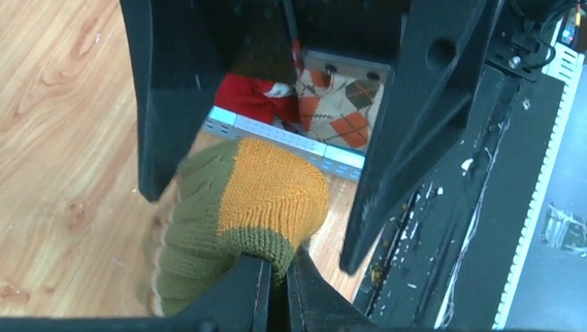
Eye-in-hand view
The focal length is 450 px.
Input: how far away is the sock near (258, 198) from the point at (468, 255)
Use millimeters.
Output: ~388 mm.
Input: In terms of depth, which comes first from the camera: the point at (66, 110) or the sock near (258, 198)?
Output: The sock near (258, 198).
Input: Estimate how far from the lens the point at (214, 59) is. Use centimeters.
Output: ~21.0 cm.
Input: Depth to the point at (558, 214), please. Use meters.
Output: ~0.484 m.
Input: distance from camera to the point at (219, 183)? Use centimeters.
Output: ~13.6 cm.
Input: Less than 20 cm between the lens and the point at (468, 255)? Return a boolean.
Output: False
